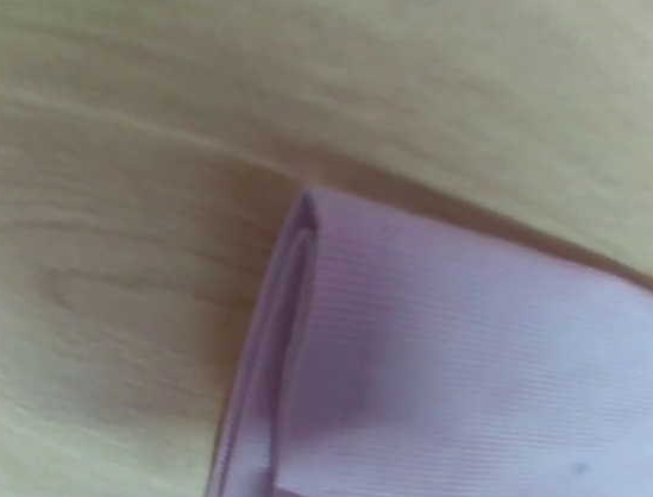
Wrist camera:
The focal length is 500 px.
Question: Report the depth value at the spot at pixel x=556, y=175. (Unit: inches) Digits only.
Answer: 4.7

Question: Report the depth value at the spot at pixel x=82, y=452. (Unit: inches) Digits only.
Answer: 4.1

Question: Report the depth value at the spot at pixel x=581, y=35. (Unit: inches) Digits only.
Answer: 4.6

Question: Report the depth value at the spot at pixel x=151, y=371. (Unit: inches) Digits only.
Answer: 4.2

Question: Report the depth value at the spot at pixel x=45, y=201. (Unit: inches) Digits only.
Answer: 3.9

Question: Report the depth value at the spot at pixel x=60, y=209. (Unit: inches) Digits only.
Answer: 4.0

